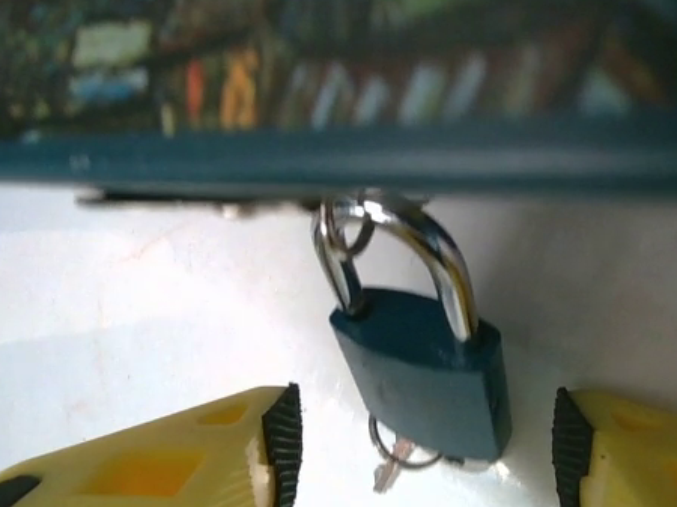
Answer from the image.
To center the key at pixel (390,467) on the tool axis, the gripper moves 0 in left and 1 in down.
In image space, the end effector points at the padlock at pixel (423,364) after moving up.
